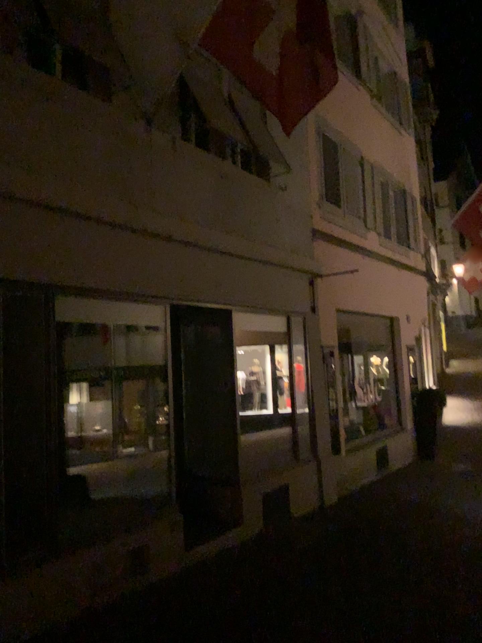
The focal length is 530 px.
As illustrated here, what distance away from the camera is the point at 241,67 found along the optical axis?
428cm

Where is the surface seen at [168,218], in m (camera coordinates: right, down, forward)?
(-0.66, -0.88, 4.89)

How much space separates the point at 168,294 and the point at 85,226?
103 cm

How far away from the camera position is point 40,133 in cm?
382

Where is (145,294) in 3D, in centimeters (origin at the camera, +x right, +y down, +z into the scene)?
(-82, -18, 462)

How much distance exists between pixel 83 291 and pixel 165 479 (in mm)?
1808

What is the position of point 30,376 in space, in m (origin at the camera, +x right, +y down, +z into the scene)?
(-1.42, 0.42, 3.62)

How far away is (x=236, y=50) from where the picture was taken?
4293mm

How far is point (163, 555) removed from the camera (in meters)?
4.49

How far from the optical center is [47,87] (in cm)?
394

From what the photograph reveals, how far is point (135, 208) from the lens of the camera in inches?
181

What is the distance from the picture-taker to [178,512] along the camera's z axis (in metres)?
4.68

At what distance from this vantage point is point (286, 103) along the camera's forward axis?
12.8ft

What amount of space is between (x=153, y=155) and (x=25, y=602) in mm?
3655

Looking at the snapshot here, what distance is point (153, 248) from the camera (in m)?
4.73

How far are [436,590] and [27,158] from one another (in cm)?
450
